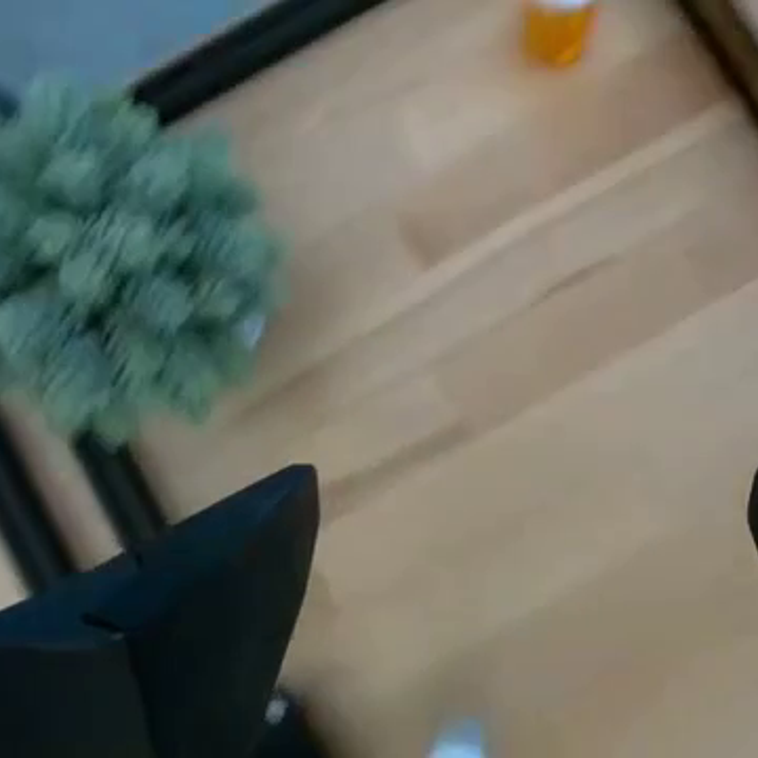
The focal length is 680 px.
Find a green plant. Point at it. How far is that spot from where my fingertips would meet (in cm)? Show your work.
Where the fingertips would meet: pixel (531, 504), depth ~ 11.0 cm
Green plant: pixel (85, 251), depth ~ 24.2 cm
Ahead = object depth - fingertip depth = 24.2 - 11.0 = 13.2 cm
Right of the fingertips ~ -14.7 cm
Down from the fingertips ~ -6.7 cm
Total distance = sqrt(ahead**2 + right**2 + down**2) = sqrt(13.2**2 + (-14.7)**2 + (-6.7)**2) = 20.9 cm
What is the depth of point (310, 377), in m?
0.373
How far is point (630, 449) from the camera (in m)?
0.367
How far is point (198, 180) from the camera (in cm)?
27.7
